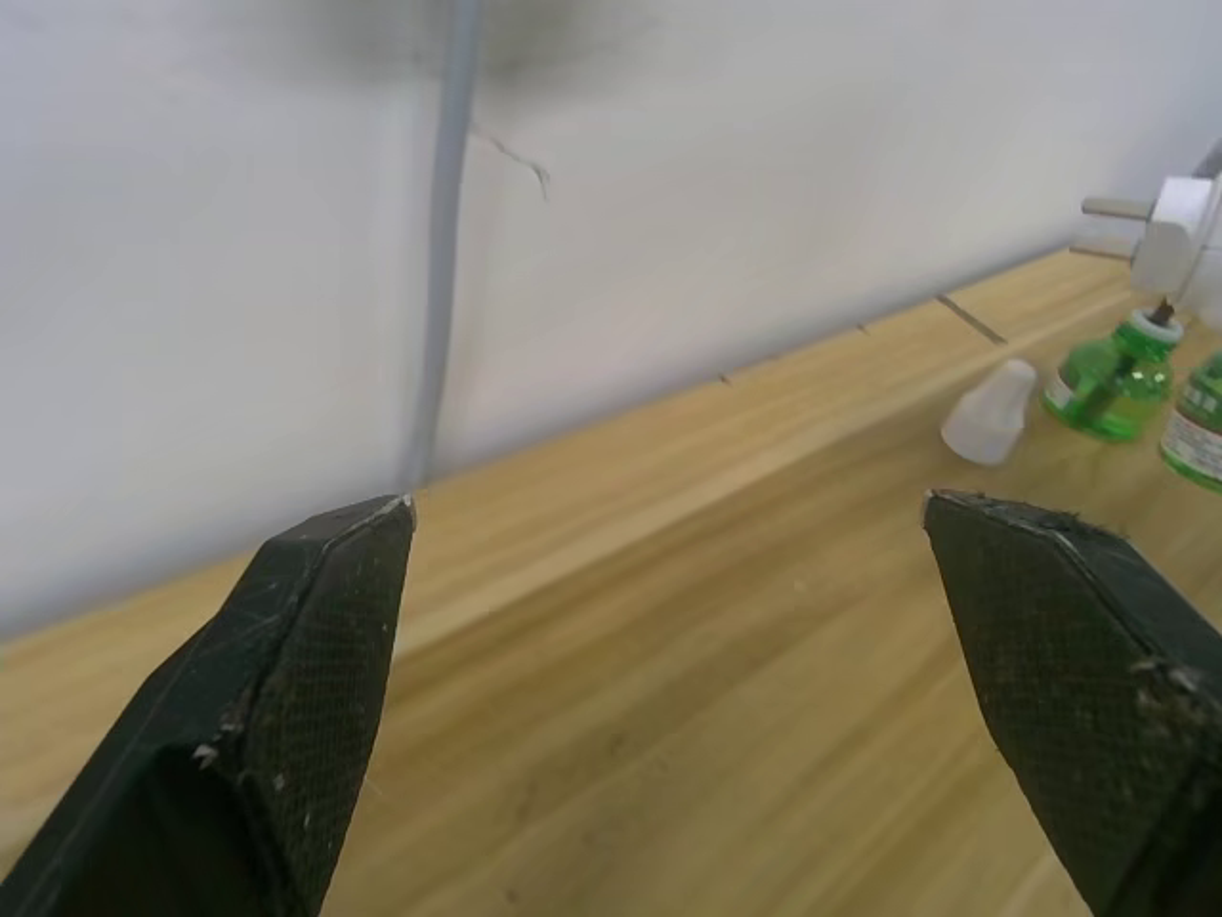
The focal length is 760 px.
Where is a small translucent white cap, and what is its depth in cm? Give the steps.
Pixel: (990, 411)
Edge pixels: (964, 457), (1027, 361)
Size in the image = √((1027 − 964)² + (457 − 361)²) = 115 px
Real size ≈ 4.4 cm
Distance from the camera = focal length × real size ÷ size in the image = 760 × 4.4 ÷ 115 = 29.1 cm
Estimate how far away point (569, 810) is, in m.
0.18
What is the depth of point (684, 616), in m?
0.23
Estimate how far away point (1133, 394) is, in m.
0.33
